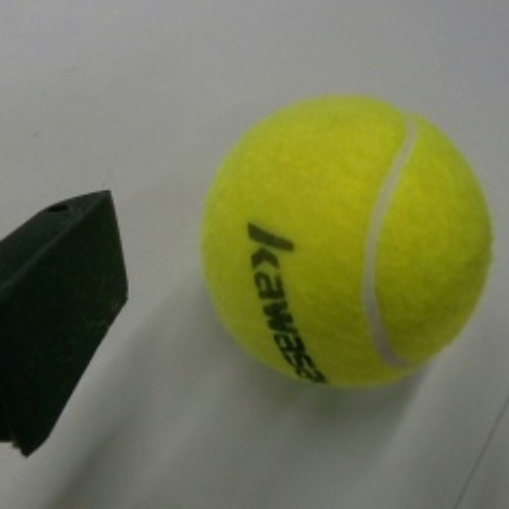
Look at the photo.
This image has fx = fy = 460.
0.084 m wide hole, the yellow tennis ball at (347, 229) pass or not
yes
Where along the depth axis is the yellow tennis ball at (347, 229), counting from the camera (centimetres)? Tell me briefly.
The range from the camera to the yellow tennis ball at (347, 229) is 8 cm.
